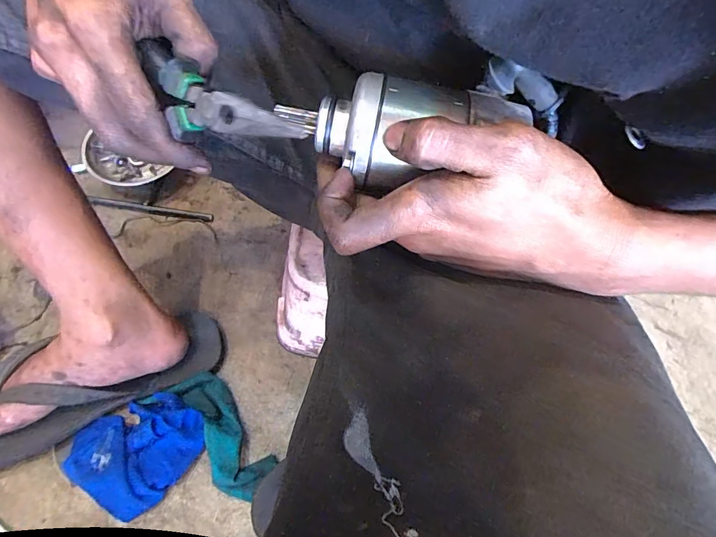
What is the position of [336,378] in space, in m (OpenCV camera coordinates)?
(-0.011, 0.053, 0.203)

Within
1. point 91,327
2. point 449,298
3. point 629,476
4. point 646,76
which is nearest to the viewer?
point 629,476

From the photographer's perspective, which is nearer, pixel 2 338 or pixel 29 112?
pixel 29 112

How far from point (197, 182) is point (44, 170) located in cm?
32.8

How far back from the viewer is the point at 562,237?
0.186 m

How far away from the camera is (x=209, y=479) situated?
0.451 meters

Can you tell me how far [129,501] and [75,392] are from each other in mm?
125

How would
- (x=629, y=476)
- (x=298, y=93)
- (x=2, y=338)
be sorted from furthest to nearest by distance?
(x=2, y=338) > (x=298, y=93) > (x=629, y=476)

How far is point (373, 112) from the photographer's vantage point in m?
0.201

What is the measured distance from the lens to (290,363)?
51.6 cm

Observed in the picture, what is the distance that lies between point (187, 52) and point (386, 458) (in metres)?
0.214

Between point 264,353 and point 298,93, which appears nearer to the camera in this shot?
point 298,93

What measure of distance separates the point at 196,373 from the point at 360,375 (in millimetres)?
358

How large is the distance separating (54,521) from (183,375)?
7.02 inches

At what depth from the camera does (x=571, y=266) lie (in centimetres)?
19.4

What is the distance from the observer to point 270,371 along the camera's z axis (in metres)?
0.512

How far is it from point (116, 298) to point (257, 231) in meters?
0.242

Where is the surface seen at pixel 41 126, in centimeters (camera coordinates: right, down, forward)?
(-26.0, -11.6, 33.4)

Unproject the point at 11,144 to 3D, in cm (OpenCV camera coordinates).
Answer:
(-26.2, -9.3, 30.8)

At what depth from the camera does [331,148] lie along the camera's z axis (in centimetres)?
22.4

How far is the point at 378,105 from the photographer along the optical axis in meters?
0.201

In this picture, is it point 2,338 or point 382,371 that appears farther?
point 2,338

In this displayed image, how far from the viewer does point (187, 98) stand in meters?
0.209
